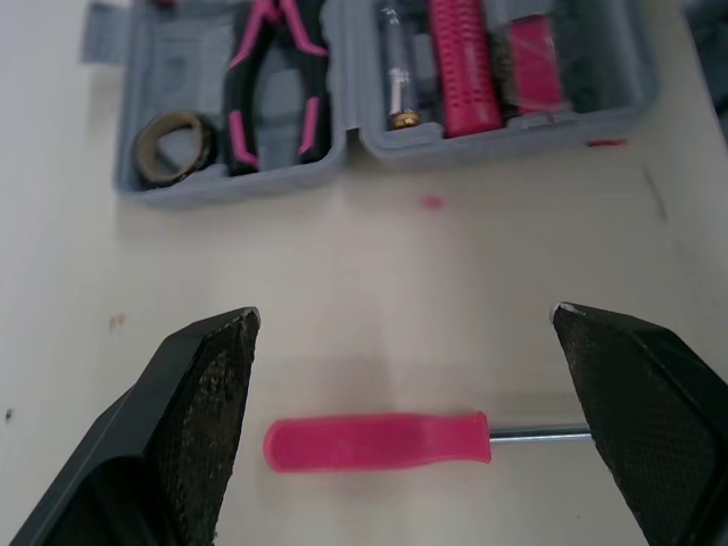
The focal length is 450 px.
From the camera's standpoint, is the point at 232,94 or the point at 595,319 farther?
the point at 232,94

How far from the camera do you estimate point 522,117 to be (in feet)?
0.583

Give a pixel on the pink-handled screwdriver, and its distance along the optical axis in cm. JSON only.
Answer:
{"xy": [375, 443], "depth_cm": 16.0}

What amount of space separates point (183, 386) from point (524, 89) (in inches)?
6.98

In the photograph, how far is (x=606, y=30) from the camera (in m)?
0.189

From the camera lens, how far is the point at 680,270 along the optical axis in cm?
16.8

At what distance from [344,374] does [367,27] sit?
6.15 inches

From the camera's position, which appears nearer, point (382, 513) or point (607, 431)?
point (607, 431)

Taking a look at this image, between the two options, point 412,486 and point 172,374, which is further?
point 412,486

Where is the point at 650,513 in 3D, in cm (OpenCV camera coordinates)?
(4.5, 3.8, 7.1)

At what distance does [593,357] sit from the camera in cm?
8.8

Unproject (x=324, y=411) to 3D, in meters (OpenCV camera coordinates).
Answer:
(-0.017, 0.055, 0.180)

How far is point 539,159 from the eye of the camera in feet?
0.619

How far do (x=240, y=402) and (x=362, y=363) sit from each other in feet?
0.314

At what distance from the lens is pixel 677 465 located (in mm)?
64

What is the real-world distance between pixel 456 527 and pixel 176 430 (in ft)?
0.431

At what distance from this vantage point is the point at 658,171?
0.588 feet

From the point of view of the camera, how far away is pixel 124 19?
0.774 ft
